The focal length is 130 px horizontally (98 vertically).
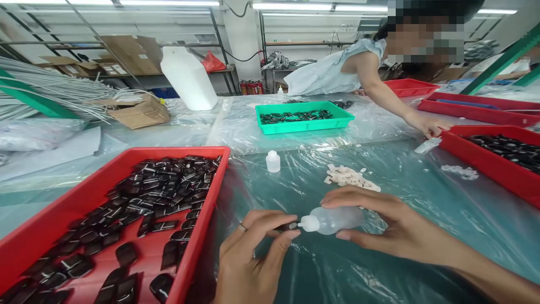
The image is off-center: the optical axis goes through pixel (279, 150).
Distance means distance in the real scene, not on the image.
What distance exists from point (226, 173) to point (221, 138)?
0.20 meters

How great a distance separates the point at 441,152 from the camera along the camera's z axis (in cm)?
41.1

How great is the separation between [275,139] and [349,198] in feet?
1.19

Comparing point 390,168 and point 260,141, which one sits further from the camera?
point 260,141

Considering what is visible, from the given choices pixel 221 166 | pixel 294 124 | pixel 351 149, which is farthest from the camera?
pixel 294 124

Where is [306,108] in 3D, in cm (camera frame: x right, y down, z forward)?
(13.7, -28.9, 67.8)

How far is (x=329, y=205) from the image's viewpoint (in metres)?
0.16

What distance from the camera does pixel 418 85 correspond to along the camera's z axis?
809 mm

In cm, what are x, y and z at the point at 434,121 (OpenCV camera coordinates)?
(51.6, -13.1, 43.9)

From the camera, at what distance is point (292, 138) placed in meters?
0.48

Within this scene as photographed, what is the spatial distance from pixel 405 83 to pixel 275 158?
3.561 feet

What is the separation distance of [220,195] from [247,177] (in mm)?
78

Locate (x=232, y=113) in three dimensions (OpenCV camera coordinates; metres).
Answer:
(-0.243, -0.254, 0.671)

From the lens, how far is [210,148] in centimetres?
36.2

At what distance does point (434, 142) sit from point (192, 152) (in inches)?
26.96

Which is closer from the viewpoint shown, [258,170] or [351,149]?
[258,170]

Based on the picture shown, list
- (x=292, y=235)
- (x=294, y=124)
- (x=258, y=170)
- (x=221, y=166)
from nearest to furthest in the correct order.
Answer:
(x=292, y=235), (x=221, y=166), (x=258, y=170), (x=294, y=124)

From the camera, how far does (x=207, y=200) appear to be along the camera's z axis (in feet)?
0.74

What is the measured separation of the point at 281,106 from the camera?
680mm

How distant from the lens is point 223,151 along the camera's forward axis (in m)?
0.35

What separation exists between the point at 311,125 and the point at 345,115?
0.15 metres

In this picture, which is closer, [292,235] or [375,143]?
[292,235]

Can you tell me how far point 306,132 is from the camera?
0.52 meters
